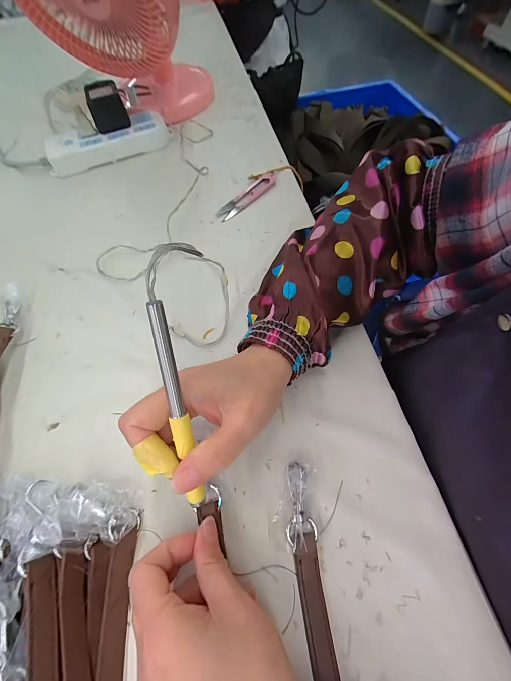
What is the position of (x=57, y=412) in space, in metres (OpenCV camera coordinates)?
(-0.182, 0.066, 0.267)

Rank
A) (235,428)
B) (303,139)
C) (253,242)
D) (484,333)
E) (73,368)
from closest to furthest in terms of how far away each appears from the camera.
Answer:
(235,428) < (484,333) < (73,368) < (253,242) < (303,139)

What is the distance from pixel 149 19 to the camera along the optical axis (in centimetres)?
39.1

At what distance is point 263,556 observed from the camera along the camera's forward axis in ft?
0.677

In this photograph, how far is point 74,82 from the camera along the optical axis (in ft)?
1.955

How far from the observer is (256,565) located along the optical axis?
204 millimetres

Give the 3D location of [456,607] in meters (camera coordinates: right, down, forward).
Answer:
(0.127, 0.169, 0.184)

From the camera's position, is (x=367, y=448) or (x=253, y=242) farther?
(x=253, y=242)

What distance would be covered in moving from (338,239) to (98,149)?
1.370ft

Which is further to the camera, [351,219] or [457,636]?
[351,219]

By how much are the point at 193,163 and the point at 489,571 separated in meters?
0.550

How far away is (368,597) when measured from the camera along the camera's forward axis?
0.193 meters

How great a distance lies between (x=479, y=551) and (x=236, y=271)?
307 millimetres

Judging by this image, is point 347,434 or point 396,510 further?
point 347,434

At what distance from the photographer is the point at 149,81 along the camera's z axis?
52.2 centimetres

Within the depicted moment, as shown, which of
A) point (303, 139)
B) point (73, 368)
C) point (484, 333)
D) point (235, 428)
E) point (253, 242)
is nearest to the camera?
point (235, 428)

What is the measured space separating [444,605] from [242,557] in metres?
0.132

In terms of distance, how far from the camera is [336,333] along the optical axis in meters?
0.283

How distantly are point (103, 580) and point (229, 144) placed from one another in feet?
1.773

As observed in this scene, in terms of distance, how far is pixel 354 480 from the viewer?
226mm

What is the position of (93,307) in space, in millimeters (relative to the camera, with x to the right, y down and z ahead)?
(-180, -37, 325)

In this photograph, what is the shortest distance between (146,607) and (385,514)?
0.535ft

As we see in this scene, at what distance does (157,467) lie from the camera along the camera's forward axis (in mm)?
162
